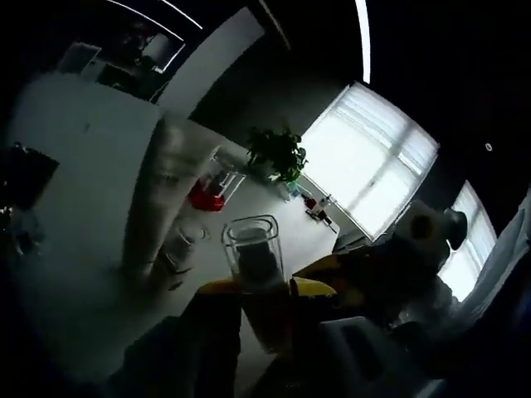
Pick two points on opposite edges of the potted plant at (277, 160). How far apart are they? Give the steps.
Physical span ≈ 28.5 cm
Edge pixels: (277, 133), (277, 180)
Span in pixels = 180 - 133 = 47 px
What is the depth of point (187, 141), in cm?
10.7
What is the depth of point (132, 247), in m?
0.13
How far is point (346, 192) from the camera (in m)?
2.24
